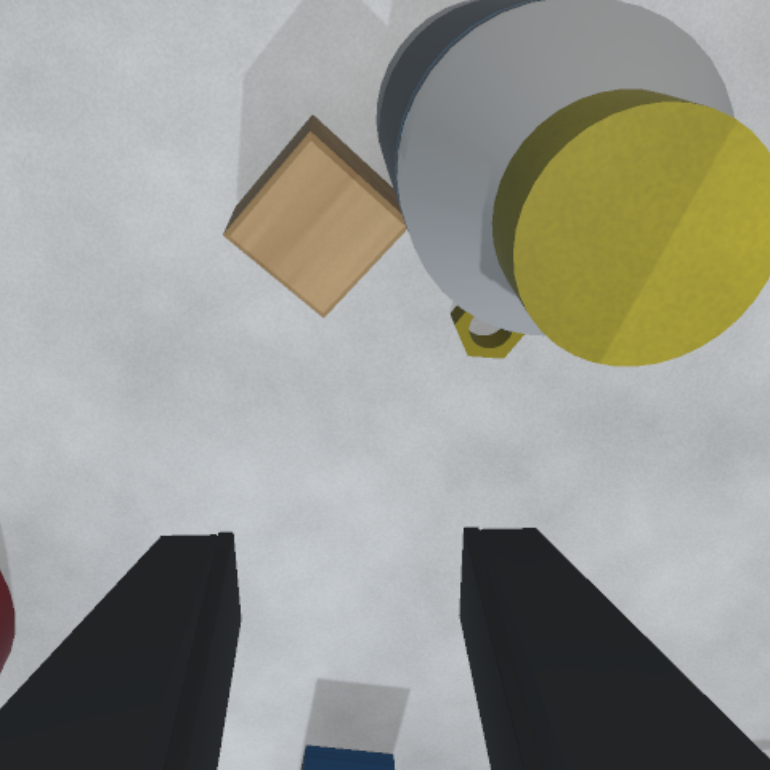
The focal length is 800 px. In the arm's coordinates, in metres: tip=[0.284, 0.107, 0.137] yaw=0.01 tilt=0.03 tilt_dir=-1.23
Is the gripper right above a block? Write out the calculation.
Block: at (316, 218)
Where the gripper would land: (338, 272)
Gap right in the image ≈ -0.004 m
Gap up in the image ≈ 0.021 m
Image right, in the arm's axes = (cos(yaw), sin(yaw)) = (cos(0.01), sin(0.01)) = (1.000, 0.010)
Image up, in the arm's axes = (-sin(yaw), cos(yaw)) = (-0.010, 1.000)
Move = gap right × image right + gap up × image up = -0.004 × (1.000, 0.010) + 0.021 × (-0.010, 1.000) = (-0.004, 0.021) m
New position = tip + move = (0.284, 0.107) + (-0.004, 0.021) = (0.280, 0.128) m
Length of the move = √((-0.004)² + 0.021²) = 0.021 m
Lined up (within 0.02 m)? 0.021 ≥ 0.02, so no
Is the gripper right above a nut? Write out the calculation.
Nut: at (483, 344)
Where the gripper would land: (338, 272)
Gap right in the image ≈ 0.037 m
Gap up in the image ≈ -0.018 m
Image right, in the arm's axes = (cos(yaw), sin(yaw)) = (cos(0.01), sin(0.01)) = (1.000, 0.010)
Image up, in the arm's axes = (-sin(yaw), cos(yaw)) = (-0.010, 1.000)
Move = gap right × image right + gap up × image up = 0.037 × (1.000, 0.010) + (-0.018) × (-0.010, 1.000) = (0.037, -0.018) m
New position = tip + move = (0.284, 0.107) + (0.037, -0.018) = (0.321, 0.089) m
Length of the move = √(0.037² + (-0.018)²) = 0.041 m
Lined up (within 0.02 m)? 0.041 ≥ 0.02, so no
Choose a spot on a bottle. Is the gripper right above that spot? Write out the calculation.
Bottle: at (579, 175)
Where the gripper would land: (338, 272)
Gap right in the image ≈ 0.025 m
Gap up in the image ≈ 0.045 m
Image right, in the arm's axes = (cos(yaw), sin(yaw)) = (cos(0.01), sin(0.01)) = (1.000, 0.010)
Image up, in the arm's axes = (-sin(yaw), cos(yaw)) = (-0.010, 1.000)
Move = gap right × image right + gap up × image up = 0.025 × (1.000, 0.010) + 0.045 × (-0.010, 1.000) = (0.025, 0.045) m
New position = tip + move = (0.284, 0.107) + (0.025, 0.045) = (0.309, 0.152) m
Length of the move = √(0.025² + 0.045²) = 0.051 m
Lined up (within 0.02 m)? 0.051 ≥ 0.02, so no
